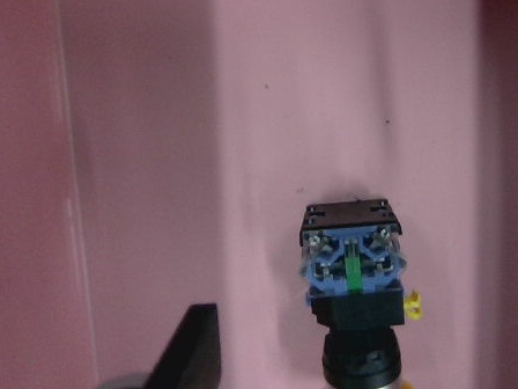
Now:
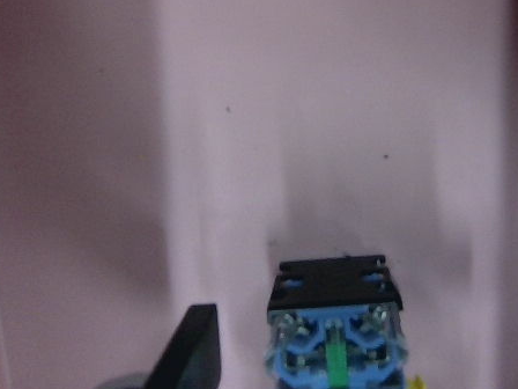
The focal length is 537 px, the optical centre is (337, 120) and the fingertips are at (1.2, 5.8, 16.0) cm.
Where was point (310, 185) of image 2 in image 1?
[329, 146]
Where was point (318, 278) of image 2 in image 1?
[338, 211]
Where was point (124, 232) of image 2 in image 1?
[186, 182]
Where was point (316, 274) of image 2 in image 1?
[336, 209]
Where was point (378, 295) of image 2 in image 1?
[384, 219]
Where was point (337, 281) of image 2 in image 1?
[352, 214]
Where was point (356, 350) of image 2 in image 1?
[368, 261]
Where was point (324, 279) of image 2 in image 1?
[342, 213]
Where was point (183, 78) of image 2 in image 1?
[232, 63]
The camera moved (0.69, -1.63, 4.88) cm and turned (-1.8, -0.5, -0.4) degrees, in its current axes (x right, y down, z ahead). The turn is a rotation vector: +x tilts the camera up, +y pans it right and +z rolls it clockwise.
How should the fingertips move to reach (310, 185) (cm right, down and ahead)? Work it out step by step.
In image 1: (329, 146)
Lens distortion: small
Without the rotation = (329, 146) rotated by (1.8, 0.5, 0.4) degrees = (334, 129)
Shift in y = 129 - 185 = -56 px
Pixels from centre = 129 - 120 = 9 px
Depth = (focal length * move down - pixels from centre * move ahead) / shift = (537 * (-1.63) - 9 * 4.88) / (-56) = (-875.31 - 43.92) / (-56) = -919.23 / (-56) = 16.4 cm
Right of the camera = (x - centre x) * depth / focal length = (310 - 337) * 16.4 / 537 = -0.8 cm
Down from the camera = (y - centre y) * depth / focal length = (185 - 120) * 16.4 / 537 = 2.0 cm
From the fingertips = (right, down, depth) - fingertips = (-0.8, 2.0, 16.4) - (1.2, 5.8, 16.0) = (-2.0, -3.8, 0.4) cm
Between the fingers? no
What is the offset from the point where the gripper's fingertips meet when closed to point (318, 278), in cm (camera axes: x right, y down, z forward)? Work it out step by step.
In image 1: (338, 211)
Lens distortion: small
Without the rotation = (338, 211) rotated by (1.8, 0.5, 0.4) degrees = (342, 194)
Shift in y = 194 - 278 = -84 px
Pixels from centre = 194 - 120 = 74 px
Depth = (focal length * move down - pixels from centre * move ahead) / shift = (537 * (-1.63) - 74 * 4.88) / (-84) = (-875.31 - 361.12) / (-84) = -1236.43 / (-84) = 14.7 cm
Right of the camera = (x - centre x) * depth / focal length = (318 - 337) * 14.7 / 537 = -0.5 cm
Down from the camera = (y - centre y) * depth / focal length = (278 - 120) * 14.7 / 537 = 4.3 cm
From the fingertips = (right, down, depth) - fingertips = (-0.5, 4.3, 14.7) - (1.2, 5.8, 16.0) = (-1.7, -1.5, -1.3) cm
Between the fingers? maybe
